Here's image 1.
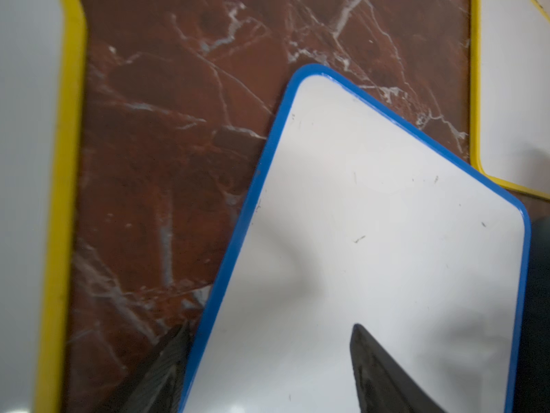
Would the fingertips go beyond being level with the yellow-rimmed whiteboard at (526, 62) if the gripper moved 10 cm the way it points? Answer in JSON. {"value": false}
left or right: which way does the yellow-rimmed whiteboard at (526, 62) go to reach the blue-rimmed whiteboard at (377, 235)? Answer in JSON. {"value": "left"}
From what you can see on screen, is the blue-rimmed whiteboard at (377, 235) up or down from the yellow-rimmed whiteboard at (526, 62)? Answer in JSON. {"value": "down"}
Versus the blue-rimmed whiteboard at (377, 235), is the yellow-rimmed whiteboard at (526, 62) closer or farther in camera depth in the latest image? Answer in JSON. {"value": "farther"}
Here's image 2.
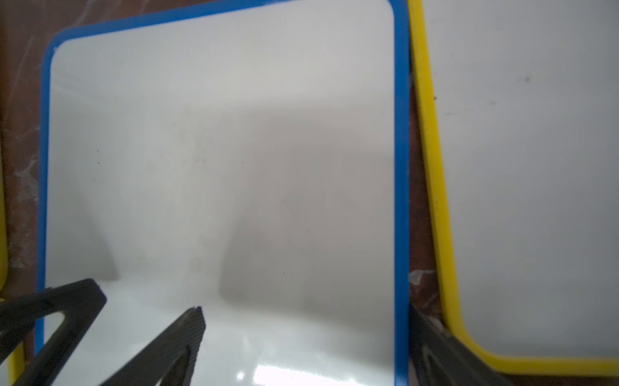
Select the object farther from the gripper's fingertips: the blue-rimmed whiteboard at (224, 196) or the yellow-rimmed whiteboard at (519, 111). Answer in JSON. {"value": "yellow-rimmed whiteboard"}
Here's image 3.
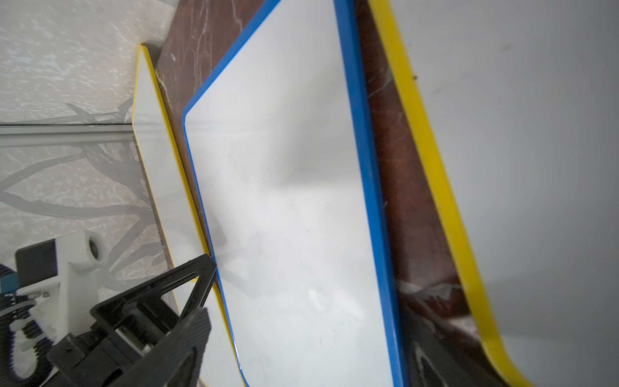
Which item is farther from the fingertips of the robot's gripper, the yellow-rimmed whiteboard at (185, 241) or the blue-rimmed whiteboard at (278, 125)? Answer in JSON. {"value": "yellow-rimmed whiteboard"}
